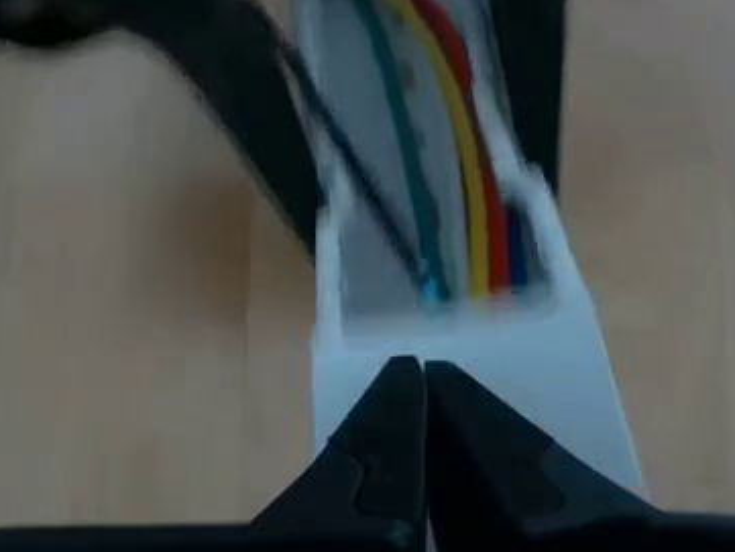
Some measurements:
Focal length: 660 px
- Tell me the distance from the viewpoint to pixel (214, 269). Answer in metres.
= 0.169
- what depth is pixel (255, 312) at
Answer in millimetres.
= 163
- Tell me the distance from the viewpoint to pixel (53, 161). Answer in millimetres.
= 191
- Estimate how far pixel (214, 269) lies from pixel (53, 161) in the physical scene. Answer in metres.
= 0.065
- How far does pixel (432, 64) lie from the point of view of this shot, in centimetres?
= 14.1
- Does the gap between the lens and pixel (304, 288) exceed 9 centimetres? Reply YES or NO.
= YES
